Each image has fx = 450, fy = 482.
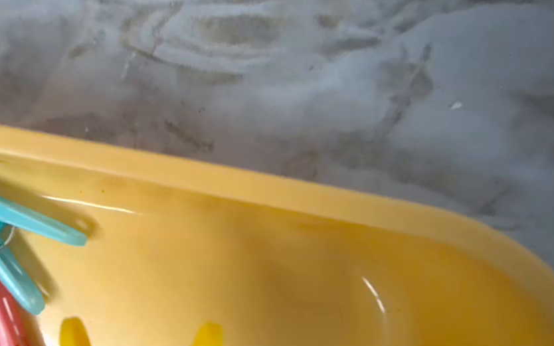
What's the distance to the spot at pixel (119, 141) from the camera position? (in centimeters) 15.0
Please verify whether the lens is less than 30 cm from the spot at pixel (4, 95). yep
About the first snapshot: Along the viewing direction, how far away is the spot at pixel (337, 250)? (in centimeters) 16.1
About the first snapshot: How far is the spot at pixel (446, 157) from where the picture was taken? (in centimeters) 17.1
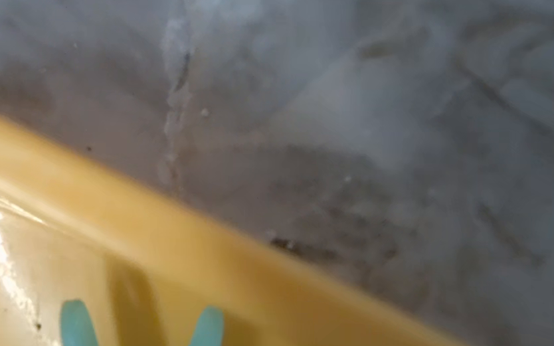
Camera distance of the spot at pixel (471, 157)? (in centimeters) 11.2
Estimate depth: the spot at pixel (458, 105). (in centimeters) 11.1
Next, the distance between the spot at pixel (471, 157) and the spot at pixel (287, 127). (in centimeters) 3.9
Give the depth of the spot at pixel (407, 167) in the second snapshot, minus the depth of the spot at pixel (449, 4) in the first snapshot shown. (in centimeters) -6.0
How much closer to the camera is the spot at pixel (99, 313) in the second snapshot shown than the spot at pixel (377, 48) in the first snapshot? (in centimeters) 7.2
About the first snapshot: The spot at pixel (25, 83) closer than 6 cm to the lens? nope
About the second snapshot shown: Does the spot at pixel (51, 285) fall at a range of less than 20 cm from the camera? yep
